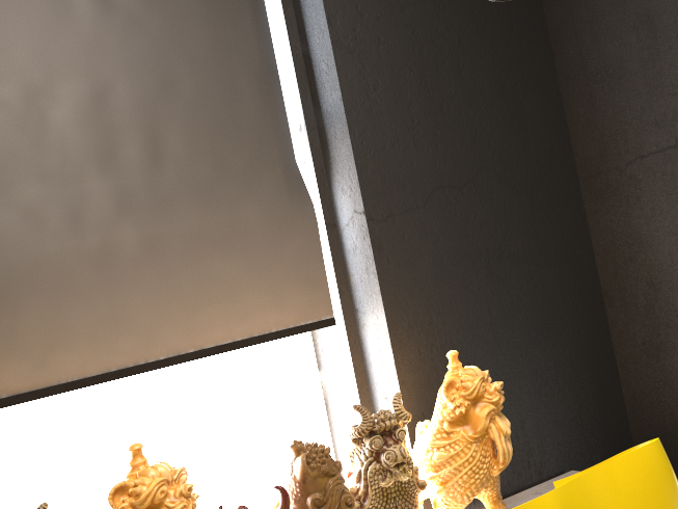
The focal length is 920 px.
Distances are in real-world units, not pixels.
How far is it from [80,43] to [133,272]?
2.60 feet

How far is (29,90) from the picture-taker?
9.86ft

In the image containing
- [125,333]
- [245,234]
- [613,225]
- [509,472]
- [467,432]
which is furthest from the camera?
[613,225]

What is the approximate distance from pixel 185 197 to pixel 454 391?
114cm

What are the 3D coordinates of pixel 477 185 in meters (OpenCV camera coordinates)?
(0.55, -0.27, 3.62)

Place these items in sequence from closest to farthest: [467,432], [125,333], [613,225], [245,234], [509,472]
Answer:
1. [467,432]
2. [125,333]
3. [245,234]
4. [509,472]
5. [613,225]

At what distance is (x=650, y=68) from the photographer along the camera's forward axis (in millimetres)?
3485

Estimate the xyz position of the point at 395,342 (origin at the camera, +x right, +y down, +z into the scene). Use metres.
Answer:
(0.20, 0.32, 3.35)

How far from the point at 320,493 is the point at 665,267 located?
177cm

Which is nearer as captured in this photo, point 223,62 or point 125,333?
point 125,333

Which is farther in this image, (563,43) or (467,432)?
(563,43)

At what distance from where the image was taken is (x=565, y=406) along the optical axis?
3734 millimetres

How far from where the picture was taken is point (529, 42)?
12.6 ft

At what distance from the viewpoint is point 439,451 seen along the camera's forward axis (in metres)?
2.91

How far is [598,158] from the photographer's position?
3790 mm

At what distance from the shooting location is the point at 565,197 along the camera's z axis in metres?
3.85

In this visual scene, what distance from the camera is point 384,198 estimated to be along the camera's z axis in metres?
3.39

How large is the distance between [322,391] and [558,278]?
1075 mm

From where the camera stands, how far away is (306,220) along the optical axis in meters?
3.46

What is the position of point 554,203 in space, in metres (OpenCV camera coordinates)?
(0.91, -0.22, 3.82)

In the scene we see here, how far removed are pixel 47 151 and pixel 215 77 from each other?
2.19ft

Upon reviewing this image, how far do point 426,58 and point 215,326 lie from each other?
131 centimetres

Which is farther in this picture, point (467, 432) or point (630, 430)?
point (630, 430)
